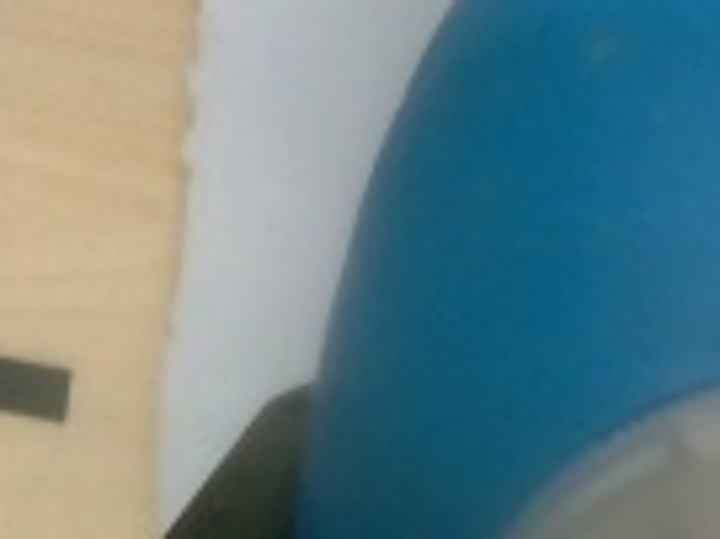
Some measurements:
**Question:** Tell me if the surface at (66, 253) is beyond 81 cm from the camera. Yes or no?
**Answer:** No

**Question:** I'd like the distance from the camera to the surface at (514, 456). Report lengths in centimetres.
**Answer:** 7.1 cm

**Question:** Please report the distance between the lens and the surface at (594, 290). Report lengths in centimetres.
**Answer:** 7.2 cm

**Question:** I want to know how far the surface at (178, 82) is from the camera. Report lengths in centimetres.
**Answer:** 46.1 cm

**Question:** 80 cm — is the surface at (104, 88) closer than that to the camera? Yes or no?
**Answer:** Yes

